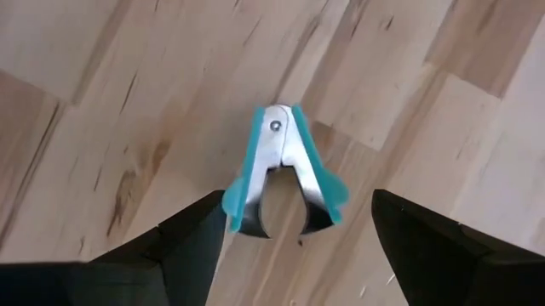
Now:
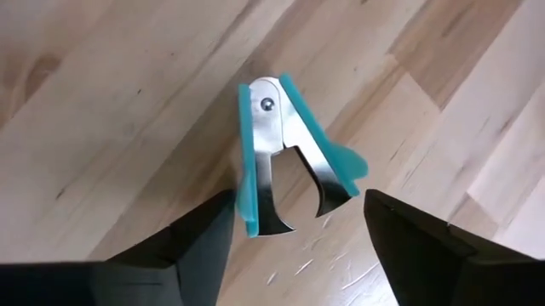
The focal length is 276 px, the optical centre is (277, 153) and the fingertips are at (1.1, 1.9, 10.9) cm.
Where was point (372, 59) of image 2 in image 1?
[411, 72]
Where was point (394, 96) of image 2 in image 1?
[443, 99]
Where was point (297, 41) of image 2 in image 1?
[337, 79]
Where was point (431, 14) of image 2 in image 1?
[460, 14]
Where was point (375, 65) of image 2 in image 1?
[415, 76]
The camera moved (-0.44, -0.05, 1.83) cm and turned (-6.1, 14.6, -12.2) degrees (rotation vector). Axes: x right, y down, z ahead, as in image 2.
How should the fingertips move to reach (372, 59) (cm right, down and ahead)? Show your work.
Match in image 1: (411, 72)
Lens distortion: small
Without the rotation = (411, 72) rotated by (6.1, -14.6, 12.2) degrees = (351, 70)
Parallax in x = 351 - 372 = -21 px
Pixels from centre = 351 - 277 = 74 px
Depth = (focal length * move right - pixels from centre * move ahead) / parallax = (276 * (-0.44) - 74 * 1.83) / (-21) = (-121.44 - 135.42) / (-21) = -256.86 / (-21) = 12.2 cm
Right of the camera = (x - centre x) * depth / focal length = (372 - 277) * 12.2 / 276 = 4.2 cm
Down from the camera = (y - centre y) * depth / focal length = (59 - 153) * 12.2 / 276 = -4.2 cm
From the fingertips = (right, down, depth) - fingertips = (4.2, -4.2, 12.2) - (1.1, 1.9, 10.9) = (3.1, -6.1, 1.3) cm
Between the fingers? no
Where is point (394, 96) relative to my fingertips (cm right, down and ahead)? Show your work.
Match in image 1: (443, 99)
Lens distortion: small
Without the rotation = (443, 99) rotated by (6.1, -14.6, 12.2) degrees = (370, 102)
Parallax in x = 370 - 394 = -24 px
Pixels from centre = 370 - 277 = 93 px
Depth = (focal length * move right - pixels from centre * move ahead) / parallax = (276 * (-0.44) - 93 * 1.83) / (-24) = (-121.44 - 170.19) / (-24) = -291.63 / (-24) = 12.2 cm
Right of the camera = (x - centre x) * depth / focal length = (394 - 277) * 12.2 / 276 = 5.2 cm
Down from the camera = (y - centre y) * depth / focal length = (96 - 153) * 12.2 / 276 = -2.5 cm
From the fingertips = (right, down, depth) - fingertips = (5.2, -2.5, 12.2) - (1.1, 1.9, 10.9) = (4.1, -4.4, 1.3) cm
Between the fingers? no
